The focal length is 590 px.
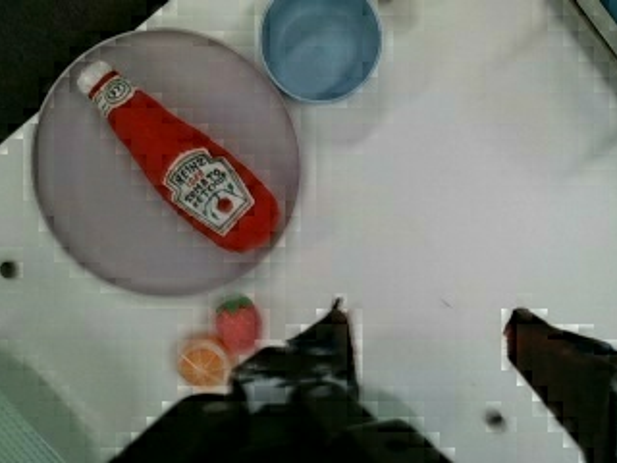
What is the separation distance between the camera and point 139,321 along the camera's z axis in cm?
59.4

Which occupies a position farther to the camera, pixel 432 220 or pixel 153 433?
pixel 432 220

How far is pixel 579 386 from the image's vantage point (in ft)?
0.442

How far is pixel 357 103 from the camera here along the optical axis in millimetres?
595

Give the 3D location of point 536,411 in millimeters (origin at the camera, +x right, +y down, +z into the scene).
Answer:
(229, 180, 596)

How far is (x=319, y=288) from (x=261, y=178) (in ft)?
0.406

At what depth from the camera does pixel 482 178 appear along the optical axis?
1.960 feet

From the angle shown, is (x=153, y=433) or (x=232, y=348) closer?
(x=153, y=433)

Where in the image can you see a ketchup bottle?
[180,174]

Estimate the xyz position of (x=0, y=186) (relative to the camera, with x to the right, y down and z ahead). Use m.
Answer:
(-0.303, -0.045, 0.593)

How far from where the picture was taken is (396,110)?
59.6 centimetres

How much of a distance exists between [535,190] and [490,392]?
0.683ft

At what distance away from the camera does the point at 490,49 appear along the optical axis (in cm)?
59.6

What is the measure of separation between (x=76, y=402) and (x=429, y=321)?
14.10 inches

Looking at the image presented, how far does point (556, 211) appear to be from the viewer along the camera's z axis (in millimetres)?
598

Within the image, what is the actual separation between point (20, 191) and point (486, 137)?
0.467m

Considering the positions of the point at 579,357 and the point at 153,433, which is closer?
the point at 153,433

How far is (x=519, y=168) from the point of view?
23.53 inches
